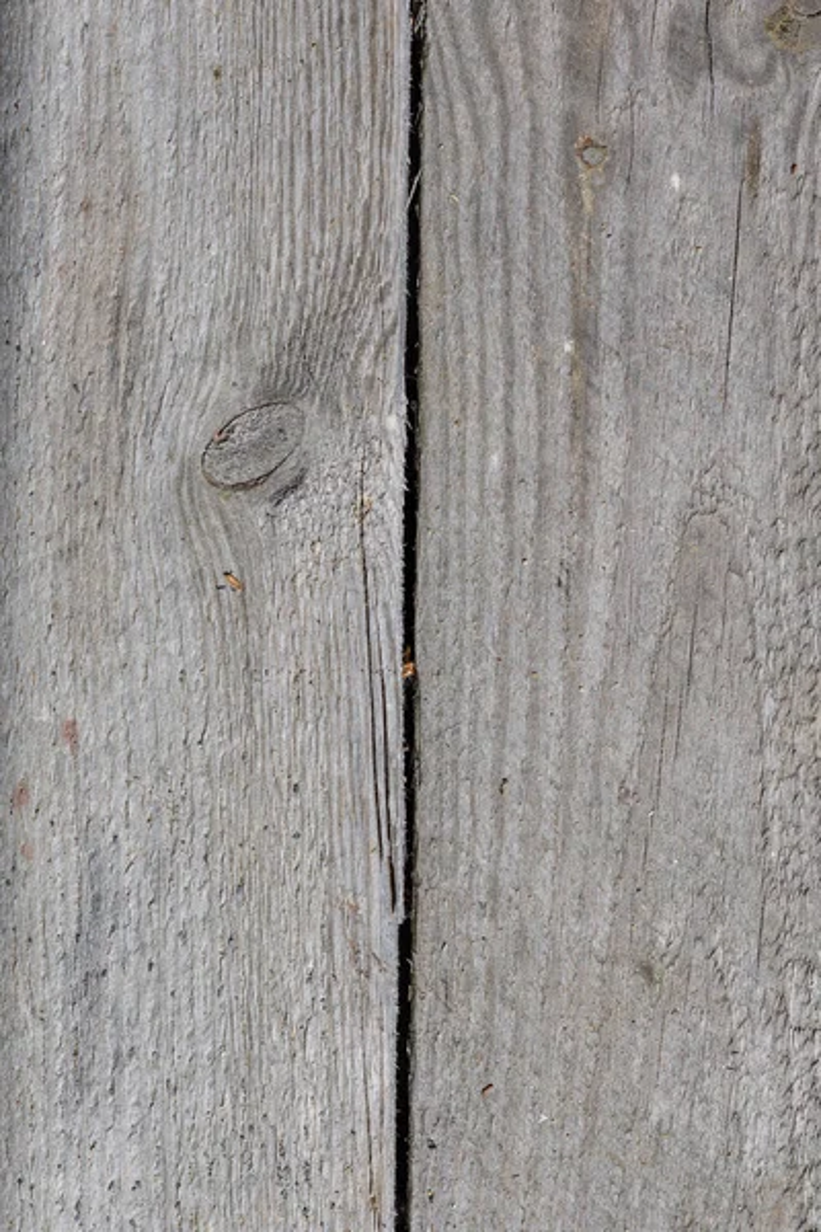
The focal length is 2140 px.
- What would you say the width of the wood knot at (259, 450) is? Use m.
- 0.025 m
